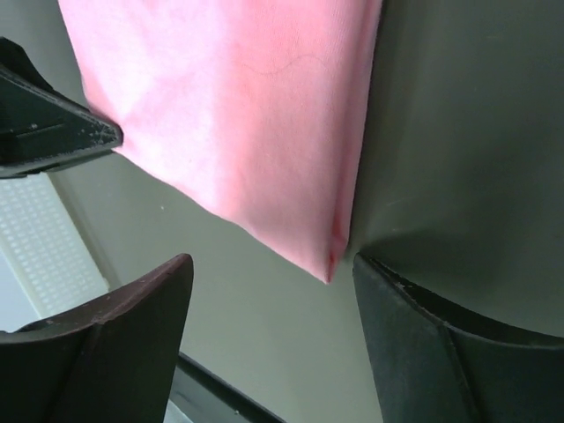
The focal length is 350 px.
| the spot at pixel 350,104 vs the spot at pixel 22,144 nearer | The spot at pixel 350,104 |
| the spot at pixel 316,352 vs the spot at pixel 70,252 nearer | The spot at pixel 316,352 |
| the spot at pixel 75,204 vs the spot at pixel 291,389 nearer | The spot at pixel 291,389 |
